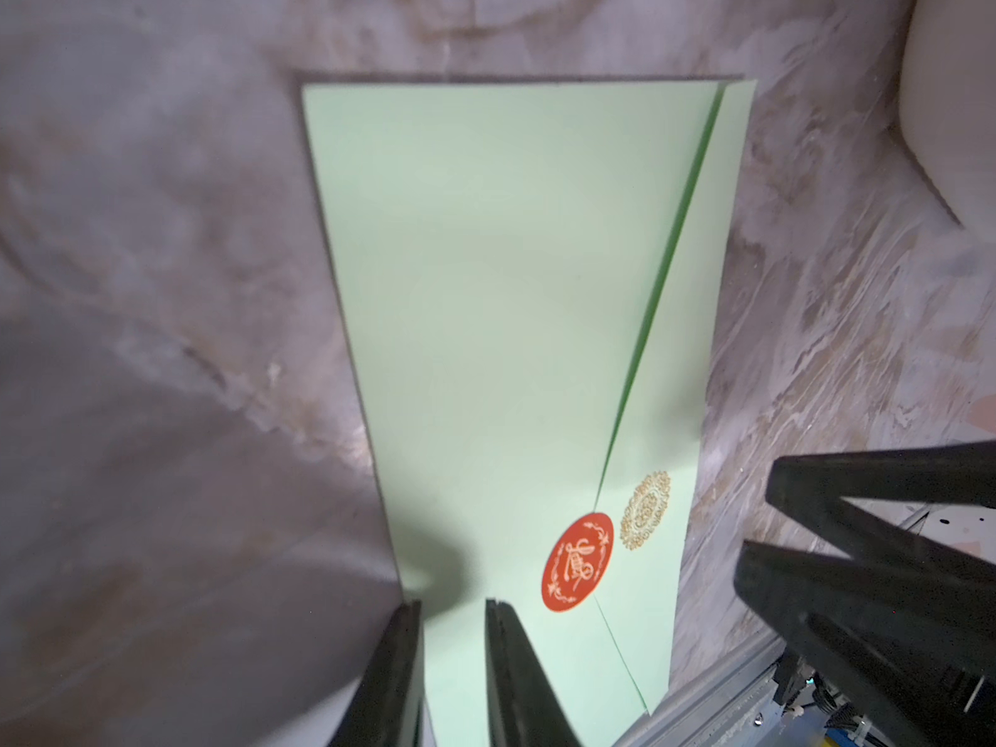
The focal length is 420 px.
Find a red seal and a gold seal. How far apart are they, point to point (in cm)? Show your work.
Red seal: at (577, 562), depth ≈ 12.5 cm
Gold seal: at (648, 502), depth ≈ 13.7 cm
Difference across the image ≈ 3.0 cm
Depth difference = 13.7 - 12.5 = 1.2 cm
Total distance = sqrt(difference across the image^2 + depth difference^2) = sqrt(3.0^2 + 1.2^2) = 3.2 cm
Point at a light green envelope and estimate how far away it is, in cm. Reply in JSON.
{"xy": [510, 204], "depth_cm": 7.8}
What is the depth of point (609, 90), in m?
0.083
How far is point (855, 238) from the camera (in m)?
0.167
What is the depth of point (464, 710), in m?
0.115
